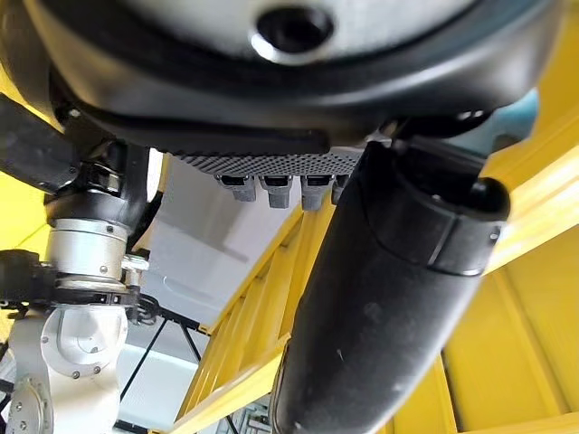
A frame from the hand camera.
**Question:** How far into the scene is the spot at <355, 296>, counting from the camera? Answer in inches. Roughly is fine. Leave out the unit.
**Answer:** 3

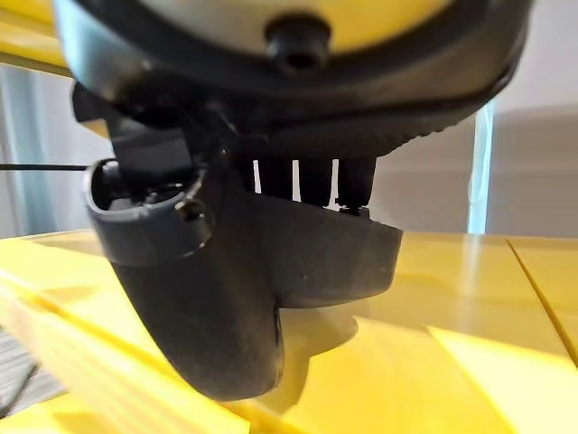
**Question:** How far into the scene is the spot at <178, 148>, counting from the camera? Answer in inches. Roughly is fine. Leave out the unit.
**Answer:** 2

